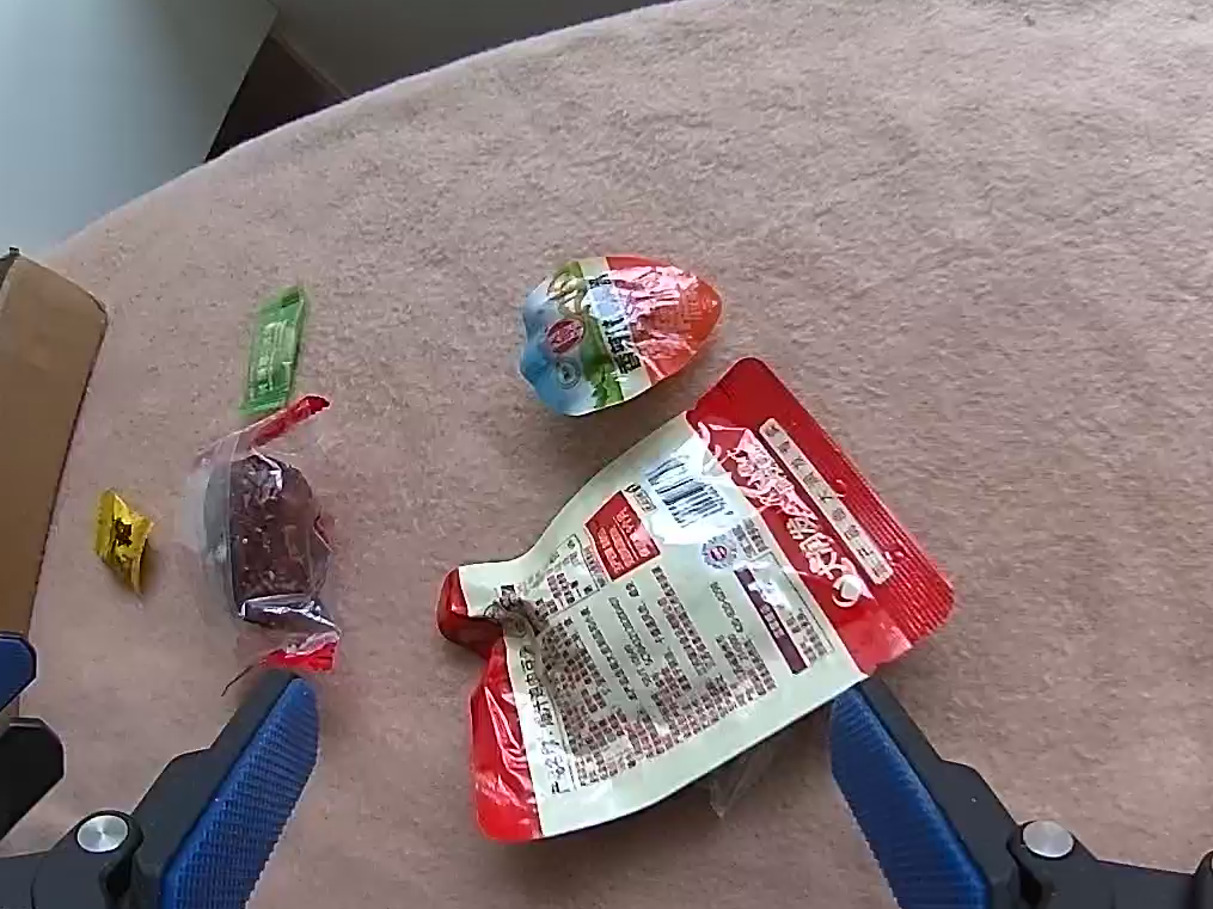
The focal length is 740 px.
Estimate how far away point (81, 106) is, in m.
0.465
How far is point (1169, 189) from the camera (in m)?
0.127
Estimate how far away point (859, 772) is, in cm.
9.8
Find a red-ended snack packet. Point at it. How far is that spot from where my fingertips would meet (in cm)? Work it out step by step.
Where the fingertips would meet: pixel (573, 687), depth ≈ 12.9 cm
Red-ended snack packet: pixel (727, 575), depth ≈ 14.1 cm
Forward = object depth - fingertip depth = 14.1 - 12.9 = 1.2 cm
Right of the fingertips ≈ 3.0 cm
Down from the fingertips ≈ -1.9 cm
Total distance = √(forward² + right² + down²) = √(1.2² + 3.0² + (-1.9)²) = 3.7 cm
